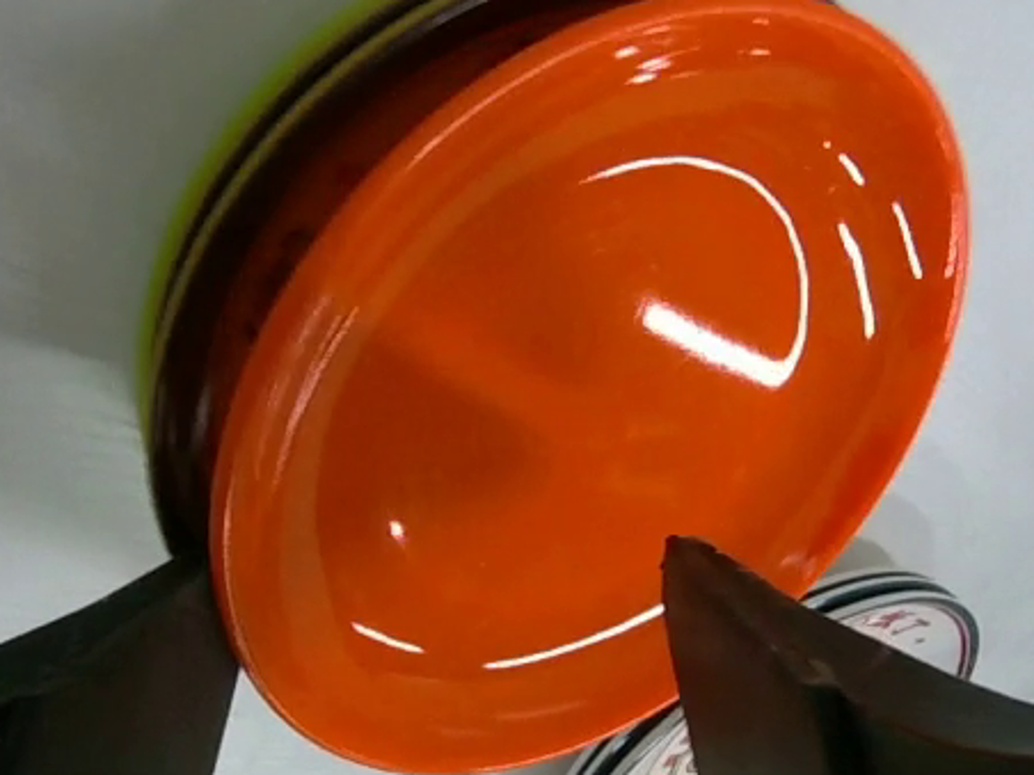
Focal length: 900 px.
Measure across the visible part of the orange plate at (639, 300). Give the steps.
Physical size ≈ 14.3 cm
Edges: (247, 664), (930, 89)
Size in pixels = √((930 - 247)² + (664 - 89)²) = 893 px
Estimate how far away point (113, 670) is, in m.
0.098
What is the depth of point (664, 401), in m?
0.181
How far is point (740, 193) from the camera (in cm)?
16.0
